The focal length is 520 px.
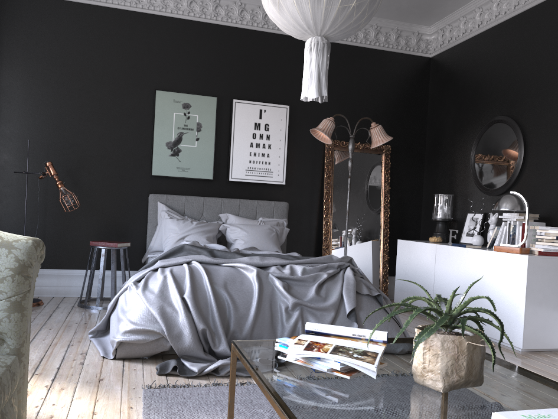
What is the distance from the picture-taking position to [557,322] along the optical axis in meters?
4.72

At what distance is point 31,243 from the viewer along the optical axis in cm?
258

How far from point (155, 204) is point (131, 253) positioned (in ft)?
2.26

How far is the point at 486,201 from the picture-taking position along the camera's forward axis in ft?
20.5

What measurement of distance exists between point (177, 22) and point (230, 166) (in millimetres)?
1918

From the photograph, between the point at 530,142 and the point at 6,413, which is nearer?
the point at 6,413

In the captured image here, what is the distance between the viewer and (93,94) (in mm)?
6411

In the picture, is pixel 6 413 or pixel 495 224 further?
pixel 495 224

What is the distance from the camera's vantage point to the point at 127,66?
652 centimetres

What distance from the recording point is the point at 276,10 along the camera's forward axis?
3199 mm

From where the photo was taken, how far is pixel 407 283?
21.7ft

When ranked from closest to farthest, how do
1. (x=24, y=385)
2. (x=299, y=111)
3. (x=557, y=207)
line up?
(x=24, y=385) → (x=557, y=207) → (x=299, y=111)

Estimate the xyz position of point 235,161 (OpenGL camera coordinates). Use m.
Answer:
(-0.57, 0.62, -6.83)

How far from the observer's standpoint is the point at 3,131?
6149 mm

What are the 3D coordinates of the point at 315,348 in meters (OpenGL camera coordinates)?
(0.13, -0.49, -1.83)

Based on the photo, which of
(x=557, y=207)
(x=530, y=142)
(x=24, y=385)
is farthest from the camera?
(x=530, y=142)

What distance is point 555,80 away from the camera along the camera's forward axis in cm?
532

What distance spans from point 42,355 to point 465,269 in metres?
4.08

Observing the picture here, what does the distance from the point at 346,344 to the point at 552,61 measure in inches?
188

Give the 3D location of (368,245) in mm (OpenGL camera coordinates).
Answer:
(1247, -501, -7239)

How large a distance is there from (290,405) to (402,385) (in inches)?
18.0

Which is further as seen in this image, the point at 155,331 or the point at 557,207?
the point at 557,207

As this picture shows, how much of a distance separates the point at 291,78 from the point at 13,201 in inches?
149
